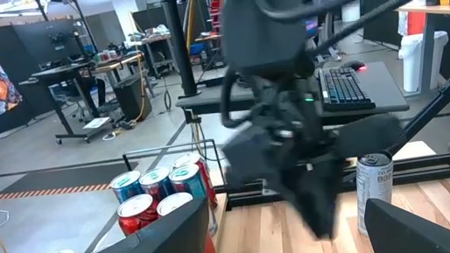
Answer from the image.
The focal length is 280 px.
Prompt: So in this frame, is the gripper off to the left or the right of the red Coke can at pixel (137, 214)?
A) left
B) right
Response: B

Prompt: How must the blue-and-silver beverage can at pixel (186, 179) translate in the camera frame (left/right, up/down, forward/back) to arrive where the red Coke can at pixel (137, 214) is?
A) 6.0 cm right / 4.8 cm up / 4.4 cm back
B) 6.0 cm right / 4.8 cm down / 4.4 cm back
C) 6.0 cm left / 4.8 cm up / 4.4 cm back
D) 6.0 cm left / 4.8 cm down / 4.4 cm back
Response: D

